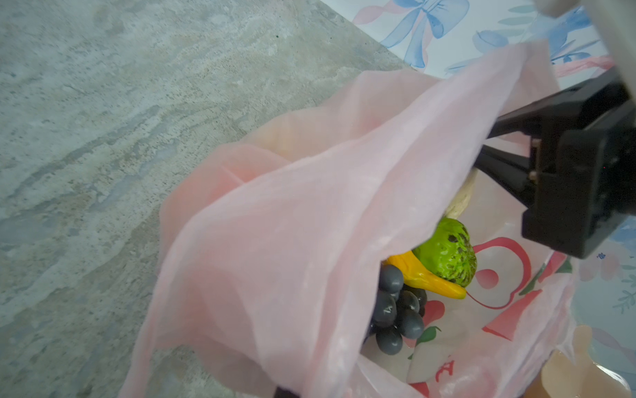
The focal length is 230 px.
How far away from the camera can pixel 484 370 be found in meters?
0.145

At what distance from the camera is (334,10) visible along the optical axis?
0.372 m

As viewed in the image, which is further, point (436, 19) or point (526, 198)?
point (436, 19)

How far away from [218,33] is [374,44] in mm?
279

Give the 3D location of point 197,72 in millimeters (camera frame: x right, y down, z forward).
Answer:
(-104, -101, 201)

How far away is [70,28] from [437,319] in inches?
13.82

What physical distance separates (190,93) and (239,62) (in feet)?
0.215

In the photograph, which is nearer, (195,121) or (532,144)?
(532,144)

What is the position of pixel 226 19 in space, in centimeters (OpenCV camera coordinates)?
(-9.4, -17.1, 24.0)

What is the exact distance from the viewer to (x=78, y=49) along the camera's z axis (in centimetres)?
15.6

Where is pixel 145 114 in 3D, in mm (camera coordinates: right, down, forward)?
(-125, -56, 165)

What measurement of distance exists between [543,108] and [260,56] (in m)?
0.237

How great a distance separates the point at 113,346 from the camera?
0.116 m

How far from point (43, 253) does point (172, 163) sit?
0.262ft

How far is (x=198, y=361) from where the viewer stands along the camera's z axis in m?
0.132

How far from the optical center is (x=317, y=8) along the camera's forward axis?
13.67 inches

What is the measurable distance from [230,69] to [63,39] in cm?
11.2

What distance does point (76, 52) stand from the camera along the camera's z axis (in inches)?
6.09

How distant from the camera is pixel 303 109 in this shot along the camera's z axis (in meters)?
0.253

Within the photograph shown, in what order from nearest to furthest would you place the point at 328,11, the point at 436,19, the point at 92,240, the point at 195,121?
the point at 92,240 → the point at 195,121 → the point at 328,11 → the point at 436,19

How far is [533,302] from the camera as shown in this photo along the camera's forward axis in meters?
0.179

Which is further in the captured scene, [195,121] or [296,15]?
[296,15]

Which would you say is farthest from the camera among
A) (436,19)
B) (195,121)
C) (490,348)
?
(436,19)
